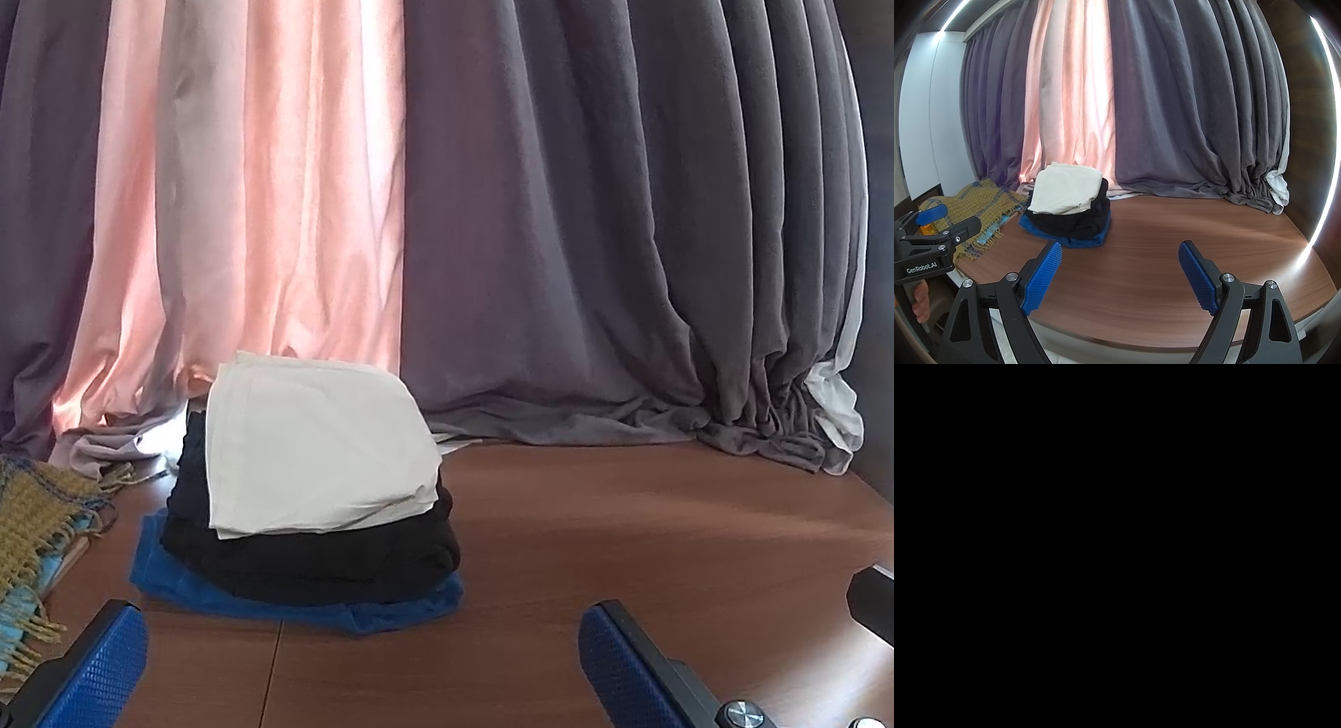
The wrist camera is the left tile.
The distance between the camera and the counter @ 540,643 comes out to 43 cm.
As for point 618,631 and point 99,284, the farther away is point 99,284.
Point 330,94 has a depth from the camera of 54 cm.
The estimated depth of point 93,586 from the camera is 46 cm.
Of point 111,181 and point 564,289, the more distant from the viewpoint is point 564,289.
